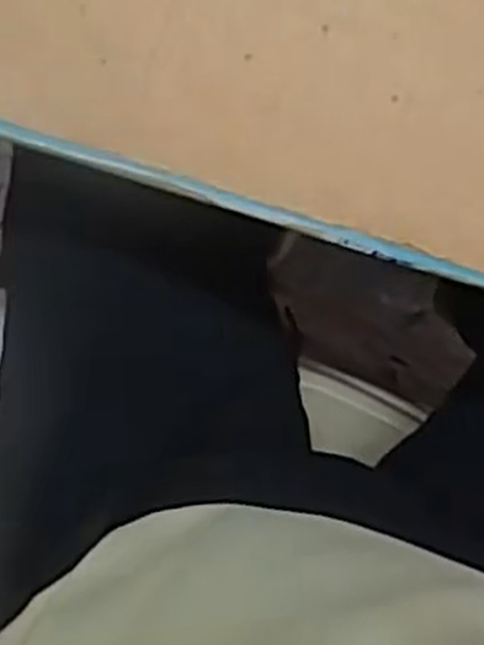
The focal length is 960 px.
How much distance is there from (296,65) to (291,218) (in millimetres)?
60

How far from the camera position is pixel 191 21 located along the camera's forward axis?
0.37 m

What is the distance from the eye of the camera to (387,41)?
0.36m

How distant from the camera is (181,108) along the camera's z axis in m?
0.37

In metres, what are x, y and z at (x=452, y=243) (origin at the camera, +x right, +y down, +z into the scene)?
(0.081, -0.031, 0.366)

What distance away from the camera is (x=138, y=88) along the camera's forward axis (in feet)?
1.21

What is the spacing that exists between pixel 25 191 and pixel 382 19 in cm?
26.7

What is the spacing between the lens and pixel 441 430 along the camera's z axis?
1.958 ft

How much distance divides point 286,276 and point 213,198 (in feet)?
2.34

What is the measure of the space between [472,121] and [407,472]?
0.918 ft

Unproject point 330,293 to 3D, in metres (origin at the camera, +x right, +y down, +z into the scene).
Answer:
(0.100, -0.035, 1.080)

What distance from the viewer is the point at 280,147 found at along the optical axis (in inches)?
14.49

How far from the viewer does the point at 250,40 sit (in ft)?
1.20

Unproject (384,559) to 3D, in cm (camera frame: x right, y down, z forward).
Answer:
(5.8, 9.5, 40.7)

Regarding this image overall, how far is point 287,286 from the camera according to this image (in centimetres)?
108.4

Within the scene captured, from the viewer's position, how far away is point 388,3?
364 mm
